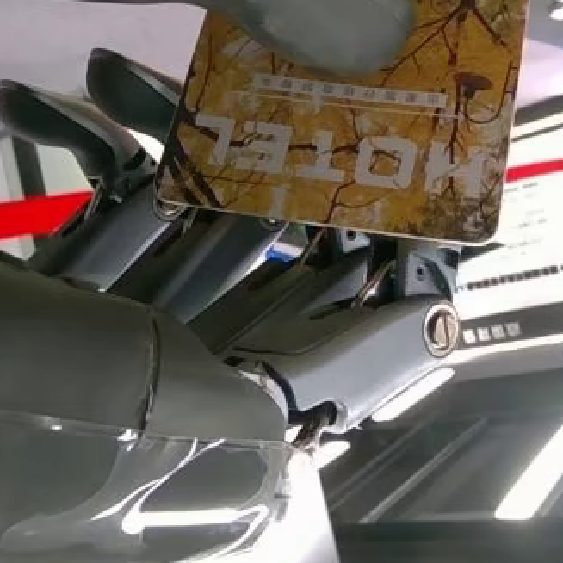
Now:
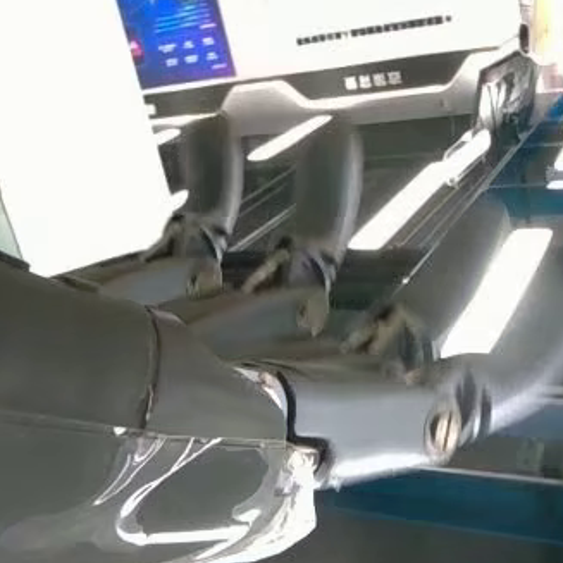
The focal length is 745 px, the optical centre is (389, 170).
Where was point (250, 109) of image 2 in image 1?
hidden
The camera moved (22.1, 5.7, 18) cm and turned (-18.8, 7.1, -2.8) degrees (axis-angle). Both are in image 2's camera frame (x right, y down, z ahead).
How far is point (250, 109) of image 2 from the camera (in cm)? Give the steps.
Match in image 1: hidden, so can't triangulate
Depth ~ 825.5 cm
